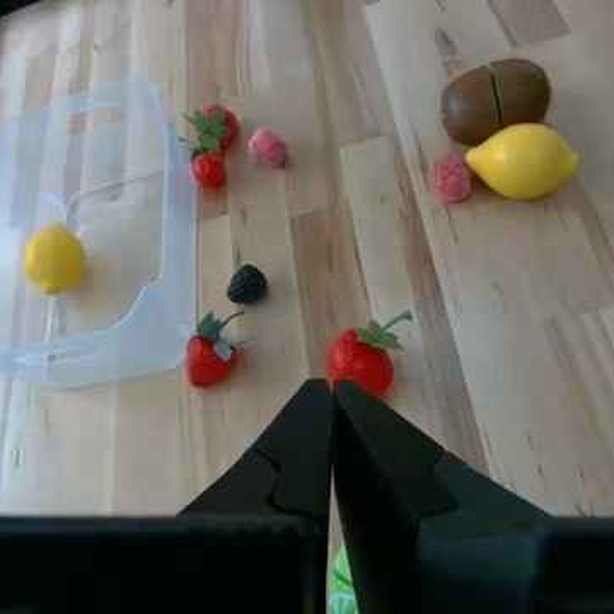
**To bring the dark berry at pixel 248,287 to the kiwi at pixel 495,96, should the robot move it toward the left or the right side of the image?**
right

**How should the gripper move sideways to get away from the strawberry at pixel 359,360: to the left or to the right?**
left

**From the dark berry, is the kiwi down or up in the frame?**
up

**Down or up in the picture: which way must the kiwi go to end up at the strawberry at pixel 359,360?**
down

